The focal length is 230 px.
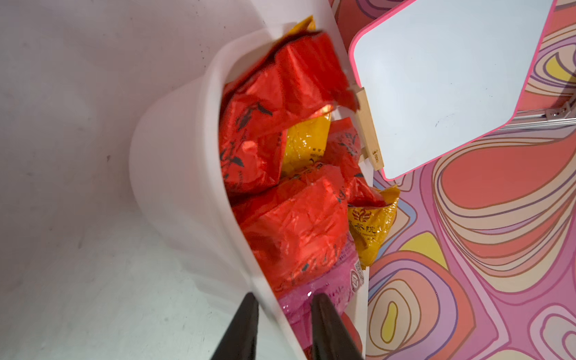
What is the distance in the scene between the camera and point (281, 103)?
0.324 ft

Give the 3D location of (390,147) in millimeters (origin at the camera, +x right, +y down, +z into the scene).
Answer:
(201, -60, 459)

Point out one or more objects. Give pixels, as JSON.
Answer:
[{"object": "storage box", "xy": [174, 172]}]

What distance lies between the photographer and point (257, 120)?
9.8cm

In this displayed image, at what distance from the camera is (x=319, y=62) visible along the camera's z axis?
98 millimetres

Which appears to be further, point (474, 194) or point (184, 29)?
point (474, 194)

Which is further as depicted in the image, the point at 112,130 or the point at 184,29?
the point at 184,29

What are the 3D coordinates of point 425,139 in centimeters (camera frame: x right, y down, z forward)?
(27.5, -7.6, 46.6)

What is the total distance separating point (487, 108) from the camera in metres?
0.440

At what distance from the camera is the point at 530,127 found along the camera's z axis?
0.604 metres

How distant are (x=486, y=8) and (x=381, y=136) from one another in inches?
8.05

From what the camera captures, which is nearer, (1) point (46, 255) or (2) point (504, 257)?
(1) point (46, 255)

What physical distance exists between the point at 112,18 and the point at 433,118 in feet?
1.563

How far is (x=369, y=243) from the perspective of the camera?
0.225m

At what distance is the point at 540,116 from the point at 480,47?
0.434 meters

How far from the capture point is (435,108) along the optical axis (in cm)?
41.2

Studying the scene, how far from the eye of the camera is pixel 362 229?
216mm

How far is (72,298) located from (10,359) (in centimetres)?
2.2
